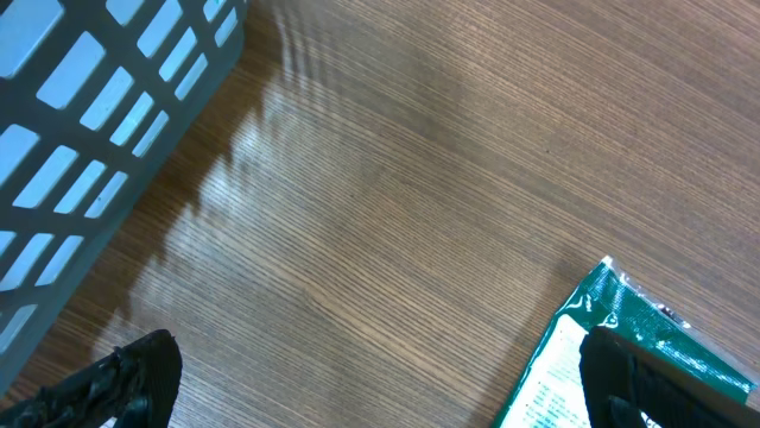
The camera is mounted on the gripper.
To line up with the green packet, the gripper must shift right.
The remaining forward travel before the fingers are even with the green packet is 12.8 centimeters.
